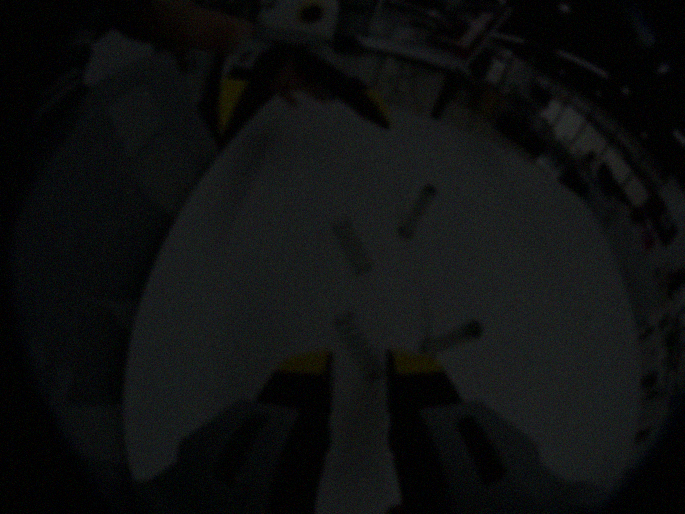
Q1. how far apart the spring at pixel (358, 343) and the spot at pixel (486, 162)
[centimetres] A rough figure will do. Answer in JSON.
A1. {"estimate_cm": 43}

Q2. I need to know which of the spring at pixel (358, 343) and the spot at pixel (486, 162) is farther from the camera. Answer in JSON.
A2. {"estimate": "spot at pixel (486, 162)"}

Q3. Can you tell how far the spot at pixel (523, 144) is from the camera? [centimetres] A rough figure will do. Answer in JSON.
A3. {"estimate_cm": 328}

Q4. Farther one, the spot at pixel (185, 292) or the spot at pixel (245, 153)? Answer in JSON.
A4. {"estimate": "spot at pixel (245, 153)"}

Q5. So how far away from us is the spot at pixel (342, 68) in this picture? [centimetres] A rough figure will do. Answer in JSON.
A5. {"estimate_cm": 18}

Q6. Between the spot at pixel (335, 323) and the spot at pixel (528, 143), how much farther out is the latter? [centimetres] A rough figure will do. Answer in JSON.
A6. {"estimate_cm": 305}

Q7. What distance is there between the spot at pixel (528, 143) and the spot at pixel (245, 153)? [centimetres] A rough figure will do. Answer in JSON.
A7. {"estimate_cm": 527}

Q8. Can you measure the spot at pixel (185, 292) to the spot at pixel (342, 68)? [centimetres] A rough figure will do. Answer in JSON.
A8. {"estimate_cm": 26}

